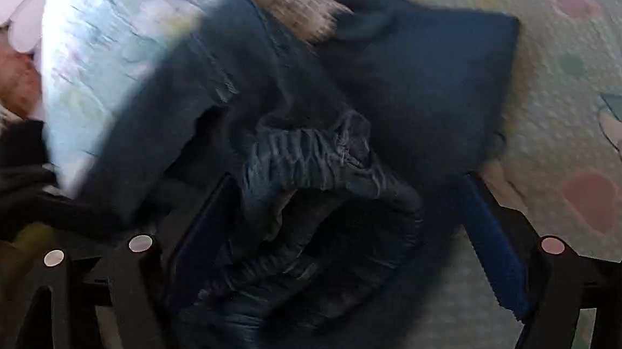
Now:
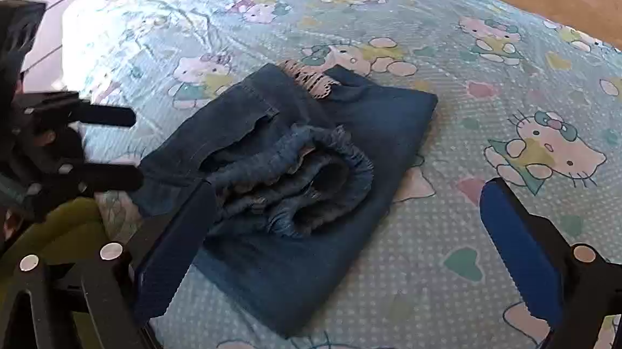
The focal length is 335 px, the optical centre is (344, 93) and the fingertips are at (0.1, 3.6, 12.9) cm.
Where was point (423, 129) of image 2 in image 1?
[502, 81]
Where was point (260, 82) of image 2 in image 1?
[219, 24]
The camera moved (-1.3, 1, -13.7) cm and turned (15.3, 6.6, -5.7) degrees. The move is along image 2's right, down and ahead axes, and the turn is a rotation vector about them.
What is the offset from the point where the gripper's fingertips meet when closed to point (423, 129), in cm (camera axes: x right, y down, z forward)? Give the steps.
In image 1: (502, 81)
Lens distortion: noticeable, but triangulation still works here
Without the rotation = (502, 81) rotated by (-15.3, -6.6, 5.7) degrees = (457, 184)
Disparity in y = 184 - 129 = 55 px
Pixels from centre = 184 - 93 = 91 px
Depth = (focal length · move down - pixels from centre · move ahead) / disparity = (335 · 1 - 91 · (-13.7)) / 55 = (335 - (-1246.7)) / 55 = 1581.7 / 55 = 28.8 cm
Right of the camera = (x - centre x) · depth / focal length = (423 - 344) · 28.8 / 335 = 6.8 cm
Down from the camera = (y - centre y) · depth / focal length = (129 - 93) · 28.8 / 335 = 3.1 cm
From the fingertips = (right, down, depth) - fingertips = (6.8, 3.1, 28.8) - (0.1, 3.6, 12.9) = (6.7, -0.5, 15.9) cm
Would the fingertips close on that exact spot? no
